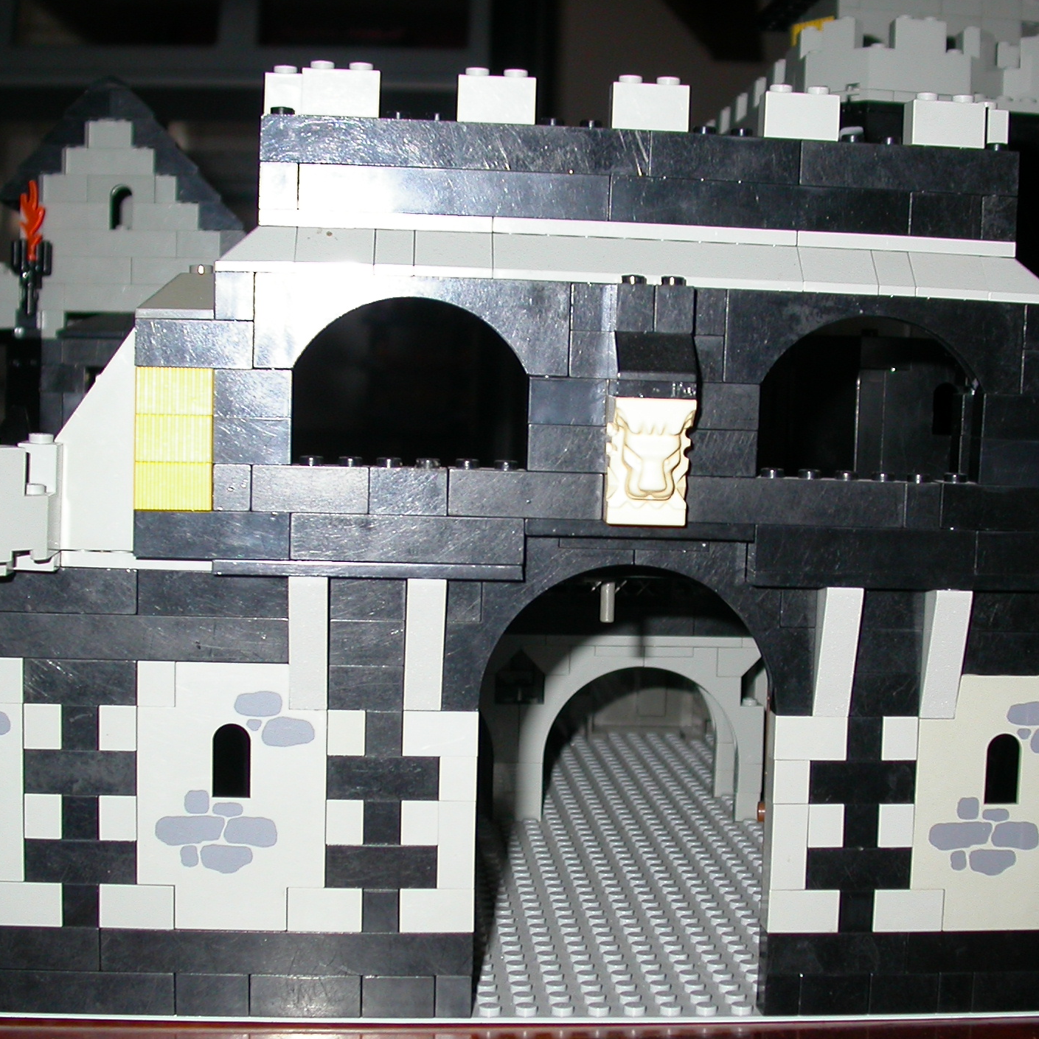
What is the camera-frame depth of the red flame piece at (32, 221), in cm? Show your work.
Edges: (29, 180), (36, 260)
Real span across the view: about 2.7 cm
Span in the image = sqrt((36 - 29)^2 + (260 - 180)^2) = 80 px
Focal length: about 1840 px
Distance from the camera = focal length * real span / span in the image = 1840 * 2.7 / 80 = 62.1 cm
